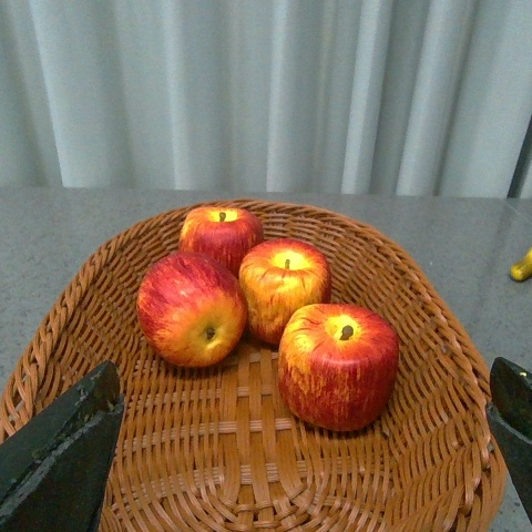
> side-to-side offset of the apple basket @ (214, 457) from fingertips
left: 3 centimetres
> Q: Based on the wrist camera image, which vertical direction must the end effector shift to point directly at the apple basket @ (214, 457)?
down
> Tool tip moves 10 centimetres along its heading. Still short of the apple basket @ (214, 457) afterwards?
no
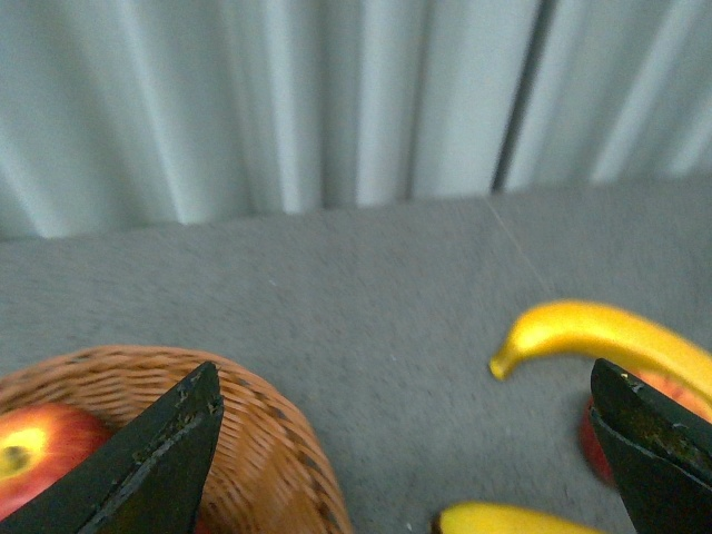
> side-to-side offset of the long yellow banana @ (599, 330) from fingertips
right: 17 centimetres
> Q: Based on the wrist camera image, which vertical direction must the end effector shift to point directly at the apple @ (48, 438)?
down
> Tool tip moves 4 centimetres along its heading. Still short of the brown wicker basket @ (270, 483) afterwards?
yes
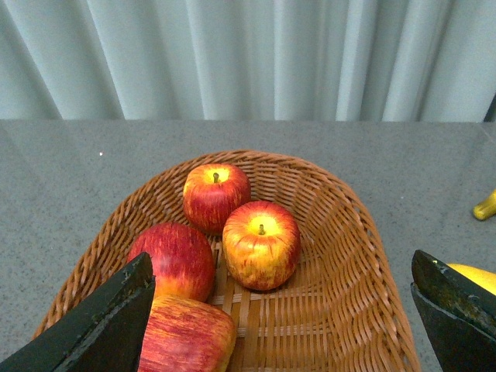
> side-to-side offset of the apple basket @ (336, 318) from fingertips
right: 6 centimetres
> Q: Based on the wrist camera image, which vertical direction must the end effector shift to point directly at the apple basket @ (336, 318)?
down
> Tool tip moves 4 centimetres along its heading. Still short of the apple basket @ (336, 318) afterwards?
yes
